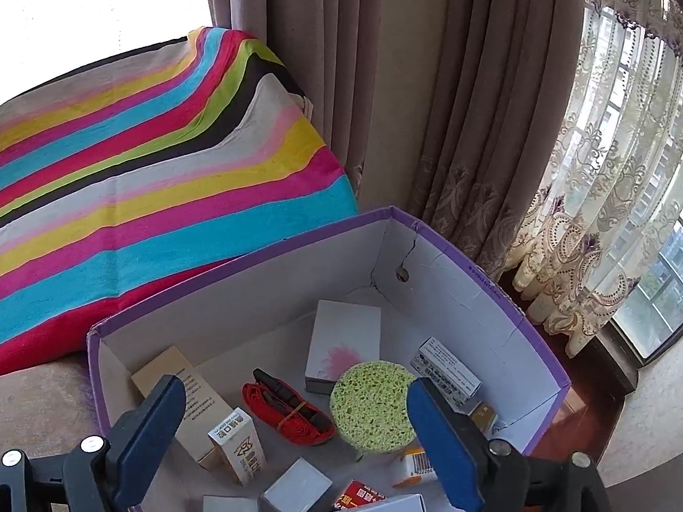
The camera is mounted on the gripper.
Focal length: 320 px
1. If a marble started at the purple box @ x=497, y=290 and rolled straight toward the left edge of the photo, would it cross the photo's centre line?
Yes
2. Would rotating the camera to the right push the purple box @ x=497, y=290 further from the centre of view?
No
